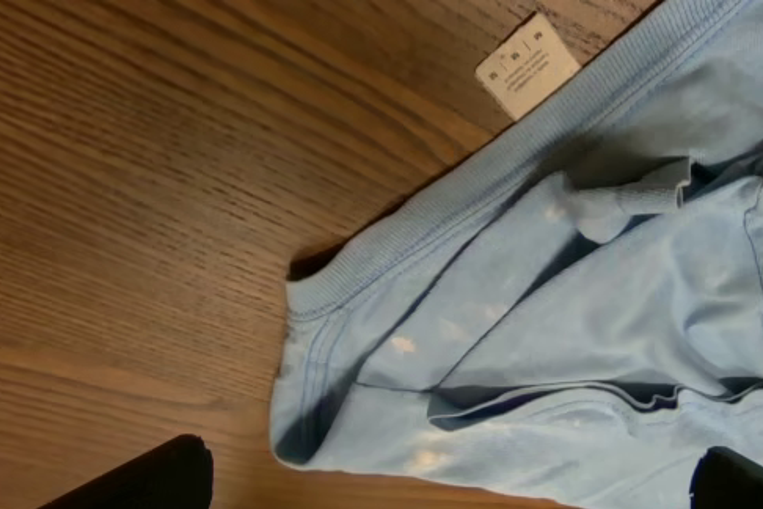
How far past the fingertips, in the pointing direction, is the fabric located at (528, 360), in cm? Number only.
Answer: 11.8
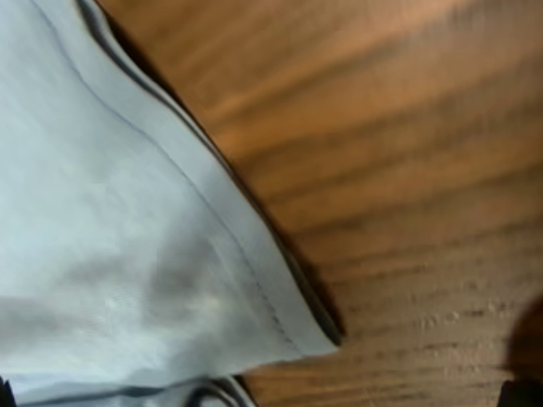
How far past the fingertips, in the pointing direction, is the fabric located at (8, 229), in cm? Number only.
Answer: 7.0
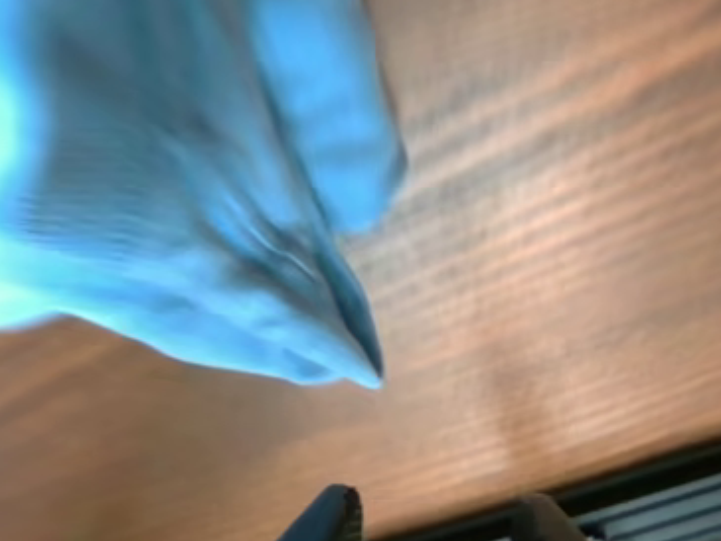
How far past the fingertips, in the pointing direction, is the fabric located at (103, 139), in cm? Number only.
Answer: 3.8
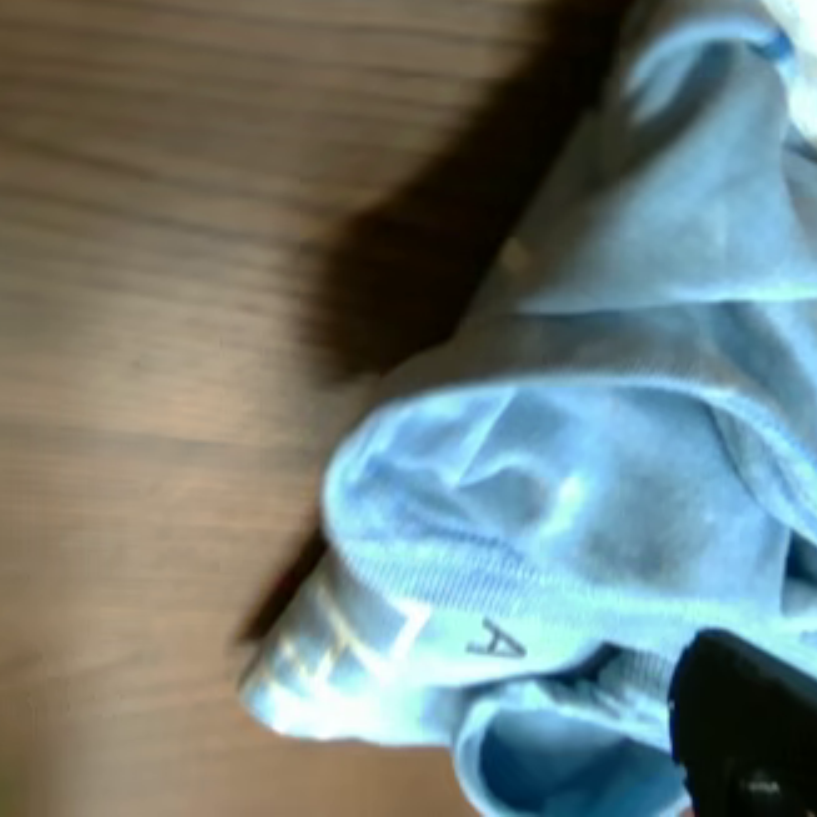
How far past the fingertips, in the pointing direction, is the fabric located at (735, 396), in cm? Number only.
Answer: 4.6
